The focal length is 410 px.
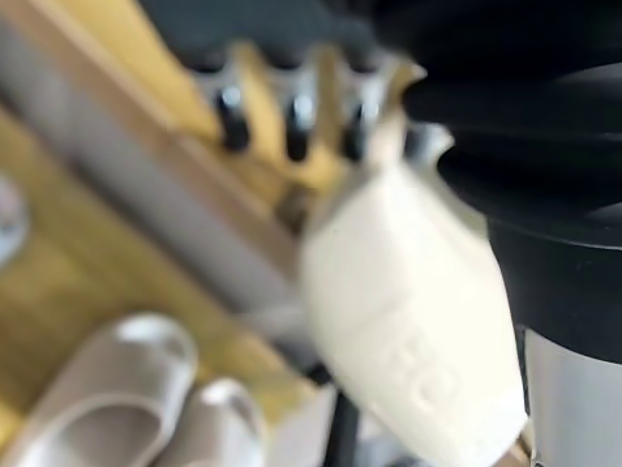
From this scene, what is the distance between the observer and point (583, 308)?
78 mm

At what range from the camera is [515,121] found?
0.196 feet

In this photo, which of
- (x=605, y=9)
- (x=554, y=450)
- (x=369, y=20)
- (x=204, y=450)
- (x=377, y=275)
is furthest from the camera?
(x=204, y=450)

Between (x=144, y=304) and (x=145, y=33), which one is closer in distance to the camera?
(x=145, y=33)

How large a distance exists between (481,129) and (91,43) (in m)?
0.19

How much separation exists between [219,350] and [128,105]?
0.40 metres

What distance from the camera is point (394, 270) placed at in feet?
0.49

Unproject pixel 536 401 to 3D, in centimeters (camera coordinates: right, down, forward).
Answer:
(5.9, 4.4, 10.3)

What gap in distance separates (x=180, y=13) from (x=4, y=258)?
47.0 cm

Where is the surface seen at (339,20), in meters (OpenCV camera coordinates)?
(0.006, -0.043, 0.082)

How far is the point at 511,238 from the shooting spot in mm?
83

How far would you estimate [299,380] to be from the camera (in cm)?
55.6

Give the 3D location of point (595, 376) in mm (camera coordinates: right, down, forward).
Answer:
(62, 31, 85)

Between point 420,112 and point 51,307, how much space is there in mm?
495

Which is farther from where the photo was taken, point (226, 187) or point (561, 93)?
point (226, 187)

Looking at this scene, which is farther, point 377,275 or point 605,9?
point 377,275

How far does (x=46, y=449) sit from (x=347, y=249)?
1.142ft

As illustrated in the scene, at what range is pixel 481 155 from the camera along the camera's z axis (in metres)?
0.07

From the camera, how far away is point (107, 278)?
49.6cm

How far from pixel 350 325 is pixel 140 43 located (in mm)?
163

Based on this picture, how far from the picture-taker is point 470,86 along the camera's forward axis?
0.06 meters

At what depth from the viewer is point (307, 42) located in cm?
9.4

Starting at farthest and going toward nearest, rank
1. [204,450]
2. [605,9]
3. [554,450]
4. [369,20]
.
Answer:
1. [204,450]
2. [554,450]
3. [369,20]
4. [605,9]
